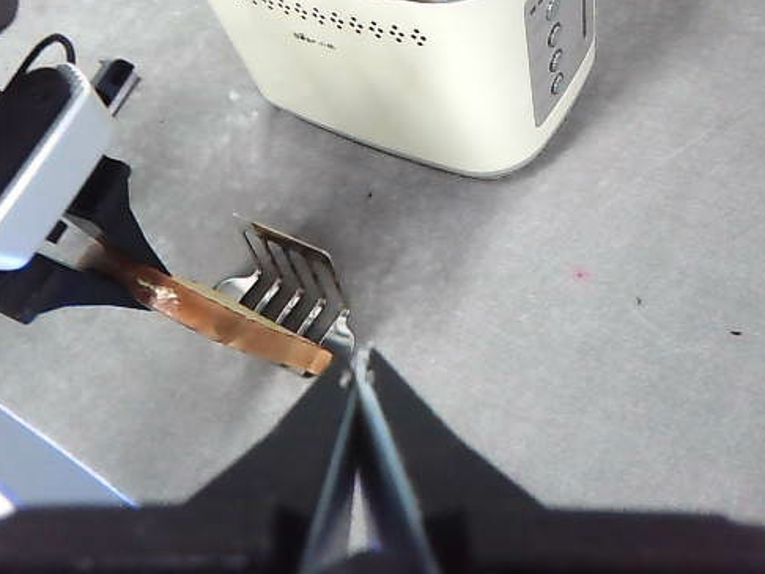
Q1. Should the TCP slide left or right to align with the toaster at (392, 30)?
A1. right

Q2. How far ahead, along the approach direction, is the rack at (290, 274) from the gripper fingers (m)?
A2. 0.342 m

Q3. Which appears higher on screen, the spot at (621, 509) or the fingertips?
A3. the fingertips

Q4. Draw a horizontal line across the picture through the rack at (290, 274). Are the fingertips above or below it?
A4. below

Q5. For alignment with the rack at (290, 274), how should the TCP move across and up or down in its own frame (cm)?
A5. 4.8 cm left / 13.2 cm down

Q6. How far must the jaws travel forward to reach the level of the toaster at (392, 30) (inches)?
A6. 11.4 in

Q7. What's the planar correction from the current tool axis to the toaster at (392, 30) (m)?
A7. 0.018 m right / 0.035 m up

